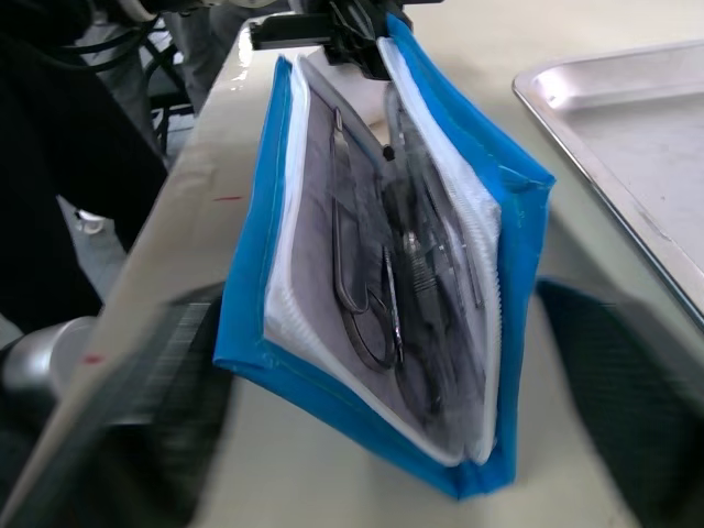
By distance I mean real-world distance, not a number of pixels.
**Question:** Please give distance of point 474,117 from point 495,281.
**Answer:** 1.7 inches.

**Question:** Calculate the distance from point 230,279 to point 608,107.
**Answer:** 11.0 inches.

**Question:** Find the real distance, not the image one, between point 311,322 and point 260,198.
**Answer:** 1.6 inches.

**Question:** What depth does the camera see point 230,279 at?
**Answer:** 3.0 inches.

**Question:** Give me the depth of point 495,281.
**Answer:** 3.0 inches.

